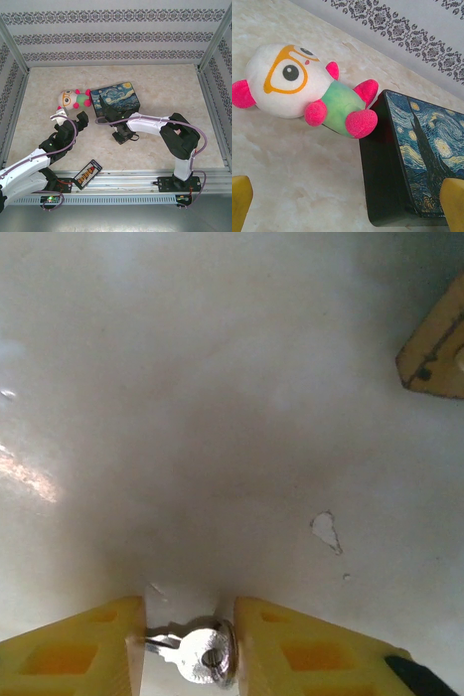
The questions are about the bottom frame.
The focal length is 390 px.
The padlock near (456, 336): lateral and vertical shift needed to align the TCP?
To center the padlock near (456, 336) on the tool axis, the gripper moves 0.040 metres right and 0.065 metres up.

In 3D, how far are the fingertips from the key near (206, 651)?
From the fingertips, the distance to the key near (206, 651) comes to 0.011 metres.

